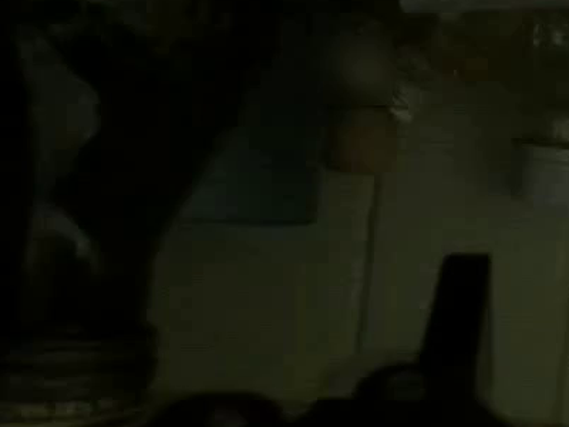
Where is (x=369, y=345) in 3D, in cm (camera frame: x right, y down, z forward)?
(3.4, 5.3, 42.3)

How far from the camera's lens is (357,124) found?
0.35m

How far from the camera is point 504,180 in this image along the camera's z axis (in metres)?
0.41

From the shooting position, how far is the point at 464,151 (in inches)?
15.82

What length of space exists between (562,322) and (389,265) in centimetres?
7.4

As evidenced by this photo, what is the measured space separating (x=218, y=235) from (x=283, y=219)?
147mm

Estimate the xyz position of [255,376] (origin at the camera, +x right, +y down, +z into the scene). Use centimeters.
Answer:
(-1.0, 6.4, 42.9)

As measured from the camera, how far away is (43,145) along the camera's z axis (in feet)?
0.56

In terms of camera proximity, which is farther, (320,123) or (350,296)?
(350,296)

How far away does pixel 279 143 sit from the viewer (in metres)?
0.28

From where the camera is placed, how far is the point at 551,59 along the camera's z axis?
354 mm

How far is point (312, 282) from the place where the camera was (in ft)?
1.39

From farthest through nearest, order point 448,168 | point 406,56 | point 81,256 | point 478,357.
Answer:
point 448,168 > point 406,56 > point 81,256 > point 478,357

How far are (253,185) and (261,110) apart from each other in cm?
1.9

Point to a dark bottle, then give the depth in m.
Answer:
(80, 97), 0.170 m

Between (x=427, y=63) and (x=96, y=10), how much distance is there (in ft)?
0.59

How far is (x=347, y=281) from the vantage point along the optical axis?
0.42 meters

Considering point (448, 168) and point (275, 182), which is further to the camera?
point (448, 168)
